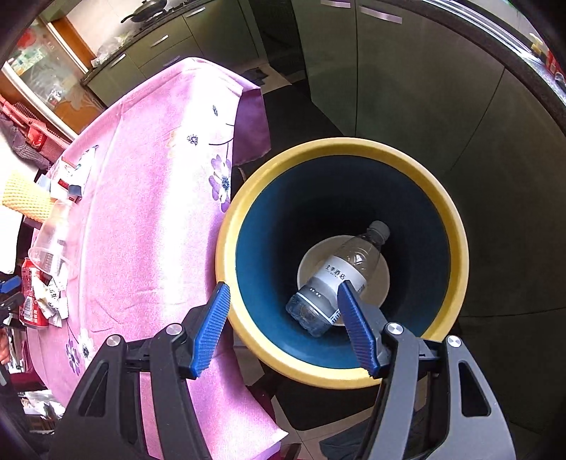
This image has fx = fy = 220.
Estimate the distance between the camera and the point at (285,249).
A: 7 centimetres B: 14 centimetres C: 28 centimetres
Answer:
C
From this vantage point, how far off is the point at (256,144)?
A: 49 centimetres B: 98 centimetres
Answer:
A
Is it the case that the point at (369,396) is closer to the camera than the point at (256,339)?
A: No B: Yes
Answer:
A
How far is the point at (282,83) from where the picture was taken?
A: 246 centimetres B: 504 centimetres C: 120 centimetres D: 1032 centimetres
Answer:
C
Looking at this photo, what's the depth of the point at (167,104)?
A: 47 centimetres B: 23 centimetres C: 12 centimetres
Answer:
B
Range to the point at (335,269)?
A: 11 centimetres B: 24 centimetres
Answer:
B
